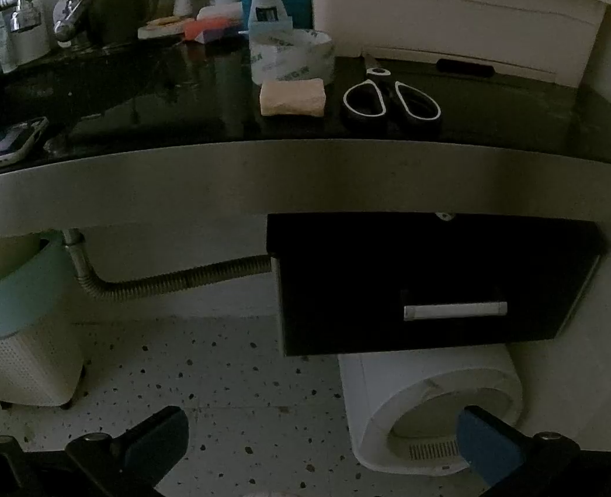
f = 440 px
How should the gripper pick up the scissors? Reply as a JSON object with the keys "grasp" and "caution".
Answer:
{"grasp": "close gently on one of the handle loops", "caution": "keep the blades closed and pointed away from people"}
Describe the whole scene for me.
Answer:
A dark, glossy counter holds scissors, a roll of tape, a small beige block, a phone and a large pale box, with more items at the back. Below it are a black drawer, a ribbed hose, a lined bin and a white rounded appliance on a speckled floor. The light is dim, and two gripper fingers show at the bottom edge.
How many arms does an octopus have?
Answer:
Eight
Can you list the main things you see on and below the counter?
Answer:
Scissors, tape roll, small beige block, phone, large pale box, drawer, bin, white rounded appliance
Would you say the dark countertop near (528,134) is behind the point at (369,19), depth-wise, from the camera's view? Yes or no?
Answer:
No
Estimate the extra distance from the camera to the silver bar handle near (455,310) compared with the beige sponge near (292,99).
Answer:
7.5 inches
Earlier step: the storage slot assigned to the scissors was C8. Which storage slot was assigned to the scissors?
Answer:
C8
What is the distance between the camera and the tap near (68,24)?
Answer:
23.3 inches
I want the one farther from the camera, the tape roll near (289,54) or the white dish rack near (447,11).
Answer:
The white dish rack
